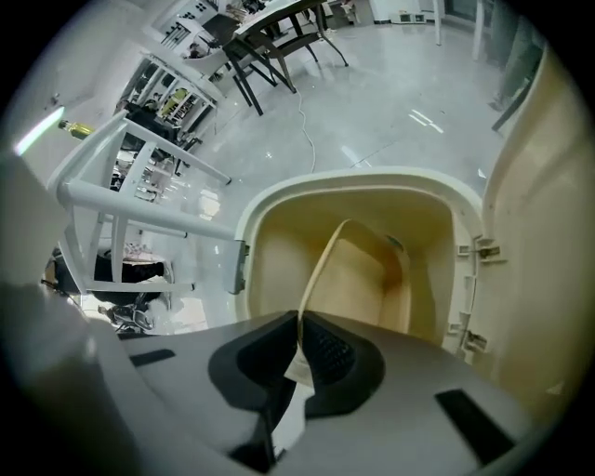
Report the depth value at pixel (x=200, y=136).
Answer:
The distance between the lens and pixel (x=200, y=136) is 1697 mm.
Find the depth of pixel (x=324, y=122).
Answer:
The depth of pixel (x=324, y=122) is 643 mm.
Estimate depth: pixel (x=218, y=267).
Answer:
In camera coordinates, pixel (x=218, y=267) has a depth of 811 mm.
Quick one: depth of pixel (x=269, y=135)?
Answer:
Pixel (x=269, y=135) has a depth from the camera of 828 mm.
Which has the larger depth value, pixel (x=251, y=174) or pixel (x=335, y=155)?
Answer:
Of pixel (x=251, y=174) and pixel (x=335, y=155), the one sitting further away is pixel (x=251, y=174).
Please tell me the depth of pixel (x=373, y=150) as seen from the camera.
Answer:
Relative to the camera, pixel (x=373, y=150) sits at a depth of 506 mm.
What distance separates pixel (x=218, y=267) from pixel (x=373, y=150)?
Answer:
Pixel (x=218, y=267) and pixel (x=373, y=150) sit about 1055 mm from each other.
